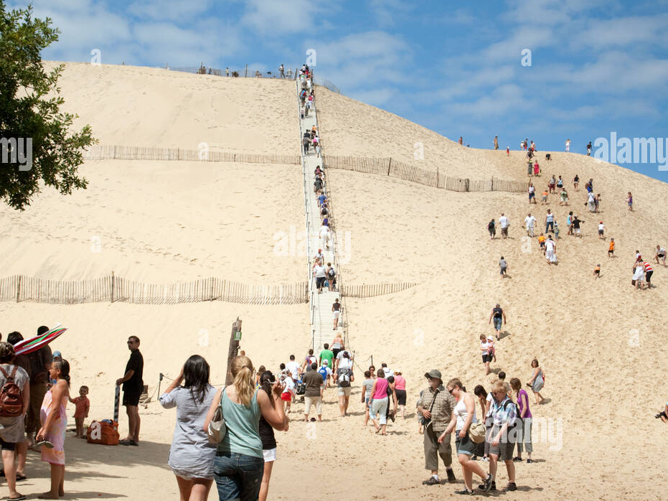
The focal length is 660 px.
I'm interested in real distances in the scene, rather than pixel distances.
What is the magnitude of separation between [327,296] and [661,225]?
74.4ft

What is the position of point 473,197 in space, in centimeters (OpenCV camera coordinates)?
(956, -364, 4579)

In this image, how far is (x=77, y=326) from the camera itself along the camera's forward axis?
28340 mm

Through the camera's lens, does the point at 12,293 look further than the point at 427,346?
Yes

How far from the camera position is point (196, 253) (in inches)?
1396

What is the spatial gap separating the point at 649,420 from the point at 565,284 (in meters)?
8.28

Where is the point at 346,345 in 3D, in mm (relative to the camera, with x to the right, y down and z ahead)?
(485, 3827, 26486)

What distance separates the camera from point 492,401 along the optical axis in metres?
10.9

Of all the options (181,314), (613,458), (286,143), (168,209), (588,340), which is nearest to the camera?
(613,458)

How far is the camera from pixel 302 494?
35.5ft

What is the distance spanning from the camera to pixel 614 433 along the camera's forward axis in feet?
58.5

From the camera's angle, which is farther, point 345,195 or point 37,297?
point 345,195

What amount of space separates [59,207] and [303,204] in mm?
14632

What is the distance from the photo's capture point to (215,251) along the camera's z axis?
3571cm

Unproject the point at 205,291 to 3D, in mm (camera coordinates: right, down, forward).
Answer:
(-6092, 1955, 31087)

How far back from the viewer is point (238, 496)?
543 centimetres

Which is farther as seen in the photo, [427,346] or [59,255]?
[59,255]

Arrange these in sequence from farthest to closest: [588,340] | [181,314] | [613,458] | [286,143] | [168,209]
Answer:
[286,143] > [168,209] > [181,314] > [588,340] > [613,458]

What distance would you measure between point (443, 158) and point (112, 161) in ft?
86.0

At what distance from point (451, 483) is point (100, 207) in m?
32.8

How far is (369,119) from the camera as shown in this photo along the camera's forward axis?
59846 millimetres

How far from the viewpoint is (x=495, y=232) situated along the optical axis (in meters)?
32.8

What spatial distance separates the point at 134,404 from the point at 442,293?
17665 mm
